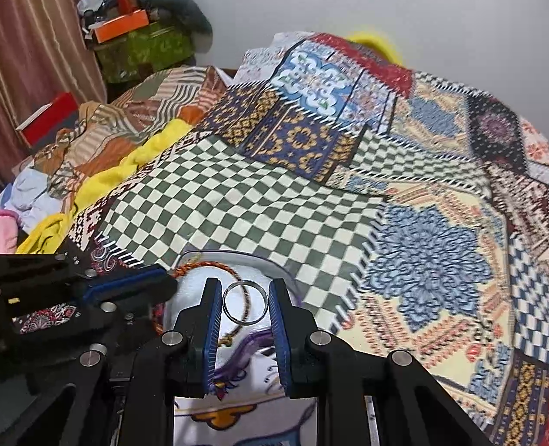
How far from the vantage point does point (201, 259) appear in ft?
0.664

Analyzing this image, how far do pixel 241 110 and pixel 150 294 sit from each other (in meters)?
0.325

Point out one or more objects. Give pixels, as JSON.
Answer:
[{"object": "thin silver ring", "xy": [245, 302]}, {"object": "orange cord", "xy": [206, 266]}]

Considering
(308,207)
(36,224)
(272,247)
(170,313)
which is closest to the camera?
(170,313)

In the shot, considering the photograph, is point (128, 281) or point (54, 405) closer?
point (54, 405)

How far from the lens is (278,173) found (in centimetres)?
30.7

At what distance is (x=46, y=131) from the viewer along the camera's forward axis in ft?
2.378

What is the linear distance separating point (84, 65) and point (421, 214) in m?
1.786

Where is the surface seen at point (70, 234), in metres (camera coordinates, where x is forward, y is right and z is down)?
(0.276, -0.263, 0.016)

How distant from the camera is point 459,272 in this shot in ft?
0.630

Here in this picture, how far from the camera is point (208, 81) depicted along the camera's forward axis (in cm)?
78.6

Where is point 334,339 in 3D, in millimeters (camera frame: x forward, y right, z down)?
(77, 20, 36)

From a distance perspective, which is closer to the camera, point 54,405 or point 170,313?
point 54,405

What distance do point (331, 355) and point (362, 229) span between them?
17.8 centimetres

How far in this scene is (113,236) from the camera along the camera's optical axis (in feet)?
0.807

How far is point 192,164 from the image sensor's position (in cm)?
29.3

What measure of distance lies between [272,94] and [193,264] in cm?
28.3

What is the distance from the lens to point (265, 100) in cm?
35.8
